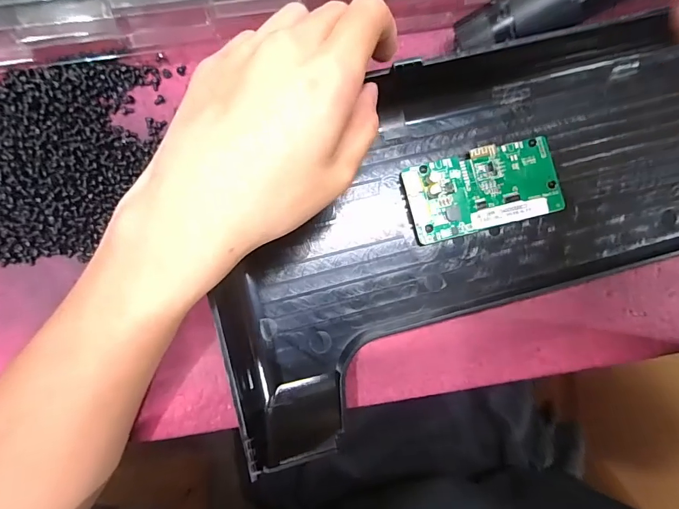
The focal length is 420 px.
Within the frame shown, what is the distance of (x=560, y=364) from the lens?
0.856ft

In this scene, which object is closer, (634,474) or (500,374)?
(500,374)

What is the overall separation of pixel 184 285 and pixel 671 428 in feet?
2.268

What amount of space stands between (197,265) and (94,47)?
172mm

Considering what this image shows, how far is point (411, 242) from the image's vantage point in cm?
25.5

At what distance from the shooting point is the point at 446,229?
25.2 centimetres

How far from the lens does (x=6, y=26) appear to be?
0.212 meters

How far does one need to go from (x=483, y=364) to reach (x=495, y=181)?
0.113 metres

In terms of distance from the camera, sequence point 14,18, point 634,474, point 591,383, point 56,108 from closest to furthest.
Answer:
point 14,18
point 56,108
point 634,474
point 591,383

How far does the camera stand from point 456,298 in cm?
25.5

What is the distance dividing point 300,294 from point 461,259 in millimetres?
101

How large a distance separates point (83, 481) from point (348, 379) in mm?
142

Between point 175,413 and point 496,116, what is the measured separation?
10.43 inches

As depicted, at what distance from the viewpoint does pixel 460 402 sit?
410 millimetres

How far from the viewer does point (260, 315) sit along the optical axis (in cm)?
24.0

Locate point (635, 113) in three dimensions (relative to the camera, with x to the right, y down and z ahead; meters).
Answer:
(0.191, -0.091, 0.270)

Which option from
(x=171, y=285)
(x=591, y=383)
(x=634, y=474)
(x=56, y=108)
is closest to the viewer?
(x=171, y=285)

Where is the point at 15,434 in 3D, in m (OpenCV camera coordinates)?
(-0.137, 0.076, 0.177)

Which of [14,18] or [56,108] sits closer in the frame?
[14,18]

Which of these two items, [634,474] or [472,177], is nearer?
[472,177]

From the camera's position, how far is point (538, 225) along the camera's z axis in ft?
0.861

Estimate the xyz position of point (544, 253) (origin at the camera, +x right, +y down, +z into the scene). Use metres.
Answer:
(0.129, -0.001, 0.261)

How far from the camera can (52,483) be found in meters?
0.194
